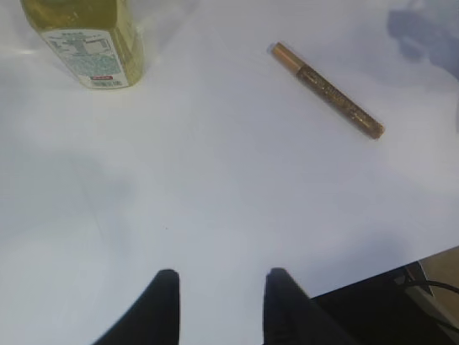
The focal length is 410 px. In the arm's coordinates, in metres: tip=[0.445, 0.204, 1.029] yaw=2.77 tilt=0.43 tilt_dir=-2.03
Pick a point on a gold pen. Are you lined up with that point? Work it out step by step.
Gold pen: at (296, 67)
Going straight down, the gripper lands at: (205, 239)
Error right in the picture ≈ 0.082 m
Error up in the picture ≈ 0.161 m
Picture right, in the arm's axes = (cos(yaw), sin(yaw)) = (cos(2.77), sin(2.77)) = (-0.932, 0.363)
Picture up, in the arm's axes = (-sin(yaw), cos(yaw)) = (-0.363, -0.932)
Move = error right × picture right + error up × picture up = 0.082 × (-0.932, 0.363) + 0.161 × (-0.363, -0.932) = (-0.135, -0.120) m
Target = tip + move = (0.445, 0.204) + (-0.135, -0.120) = (0.310, 0.084) m
Distance to move = √((-0.135)² + (-0.120)²) = 0.181 m
Lined up (within 0.02 m)? 0.181 ≥ 0.02, so no
